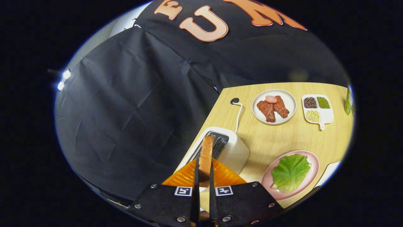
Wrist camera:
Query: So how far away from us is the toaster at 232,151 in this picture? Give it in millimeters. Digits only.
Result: 229
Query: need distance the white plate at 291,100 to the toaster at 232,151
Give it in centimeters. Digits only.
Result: 37.5
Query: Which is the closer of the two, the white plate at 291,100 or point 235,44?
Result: white plate at 291,100
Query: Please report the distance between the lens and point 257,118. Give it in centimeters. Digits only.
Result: 39.9
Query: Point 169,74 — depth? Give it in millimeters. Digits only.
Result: 818
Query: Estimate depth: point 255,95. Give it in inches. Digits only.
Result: 20.2
